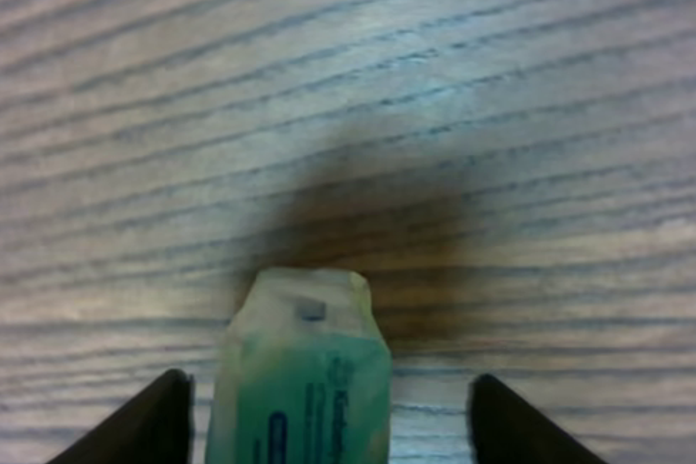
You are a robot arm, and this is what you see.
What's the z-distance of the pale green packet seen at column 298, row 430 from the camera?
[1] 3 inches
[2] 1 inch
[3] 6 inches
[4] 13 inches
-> 1
